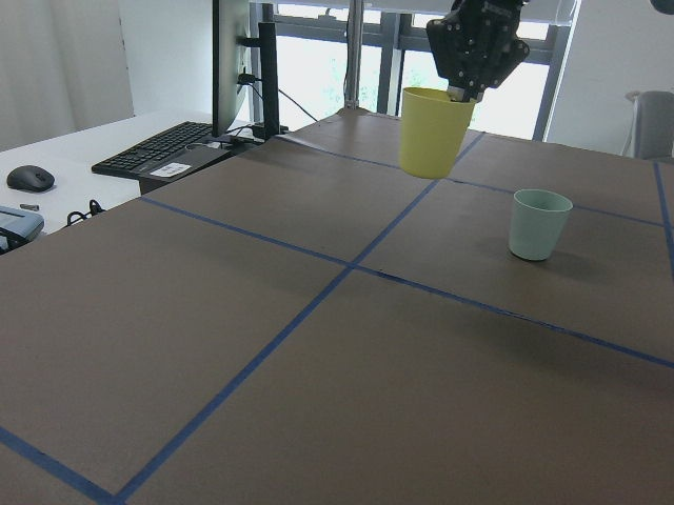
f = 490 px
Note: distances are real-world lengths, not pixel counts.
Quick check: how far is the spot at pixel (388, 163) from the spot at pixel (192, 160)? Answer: Looks like 427 mm.
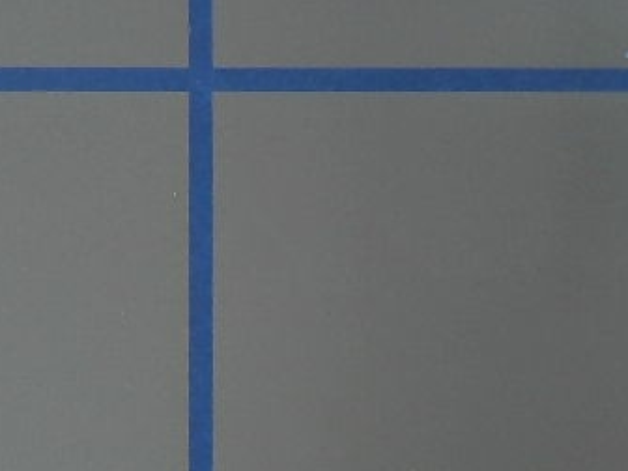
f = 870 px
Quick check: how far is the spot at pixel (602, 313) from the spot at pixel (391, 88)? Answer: Looks like 131 mm.
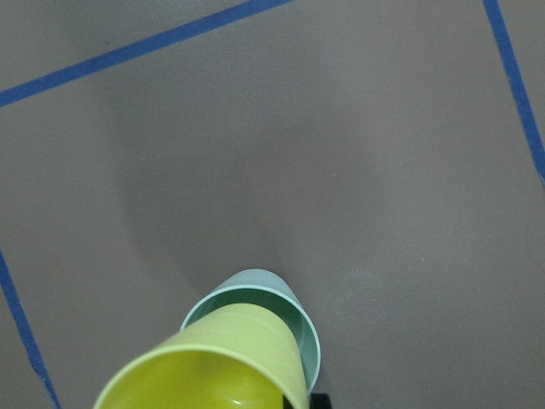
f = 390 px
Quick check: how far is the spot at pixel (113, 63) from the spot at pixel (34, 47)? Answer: Looks like 59 mm.
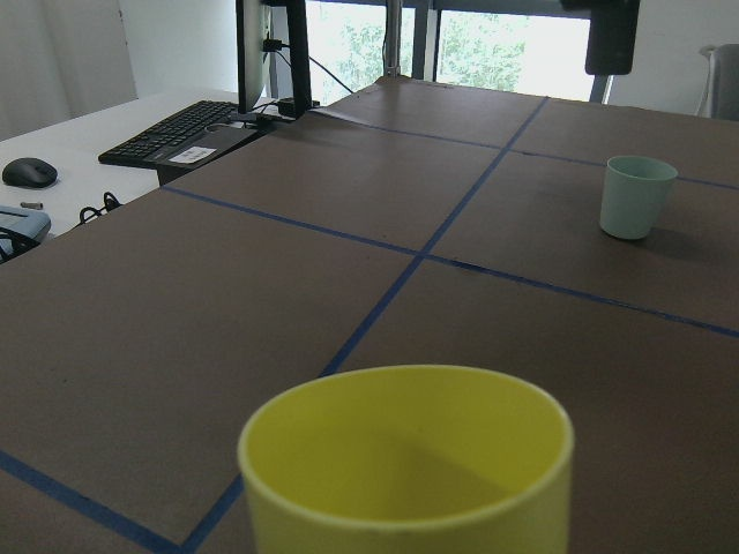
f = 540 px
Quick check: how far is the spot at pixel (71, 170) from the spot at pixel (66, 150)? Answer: Looks like 122 mm.
